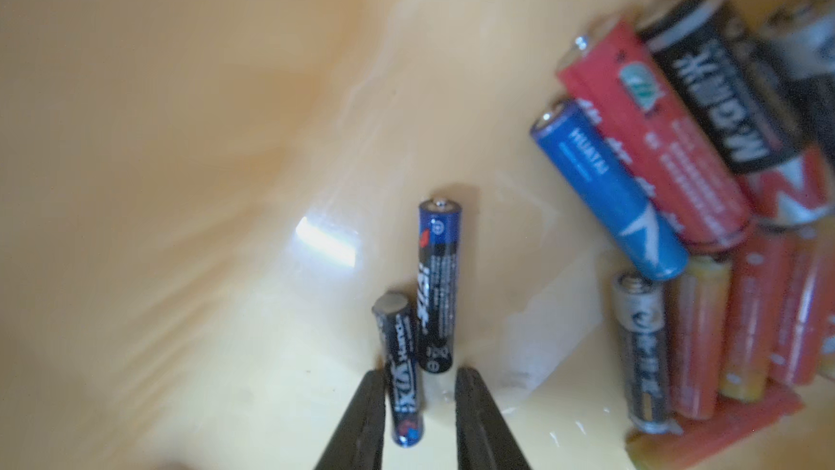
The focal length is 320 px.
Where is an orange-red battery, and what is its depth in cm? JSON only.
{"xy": [761, 273], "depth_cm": 6.8}
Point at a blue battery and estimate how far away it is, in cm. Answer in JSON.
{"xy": [563, 131], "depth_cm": 6.4}
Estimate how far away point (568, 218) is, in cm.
7.8
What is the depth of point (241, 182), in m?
0.083
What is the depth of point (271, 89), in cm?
7.5
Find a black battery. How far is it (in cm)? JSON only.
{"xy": [713, 59], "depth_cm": 5.6}
